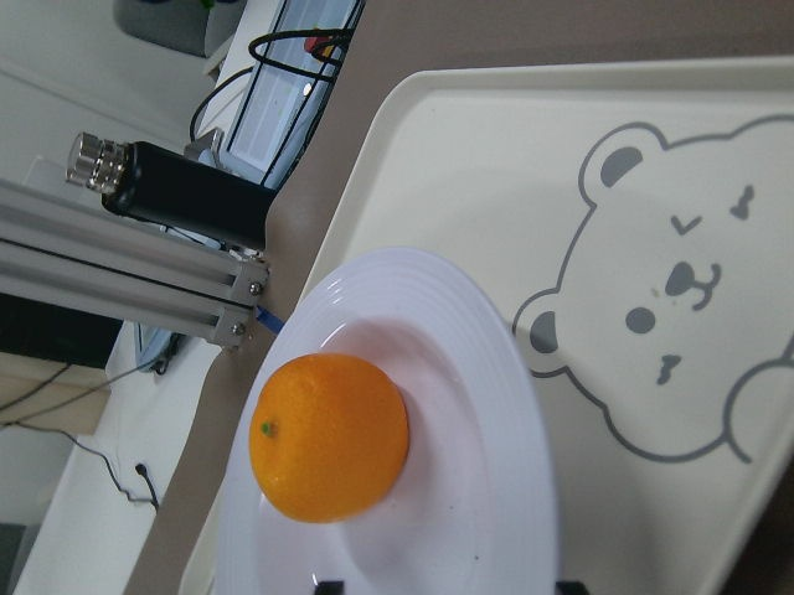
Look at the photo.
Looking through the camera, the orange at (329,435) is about one hundred ninety-eight millimetres away.
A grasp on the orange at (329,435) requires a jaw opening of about fifty-nine millimetres.
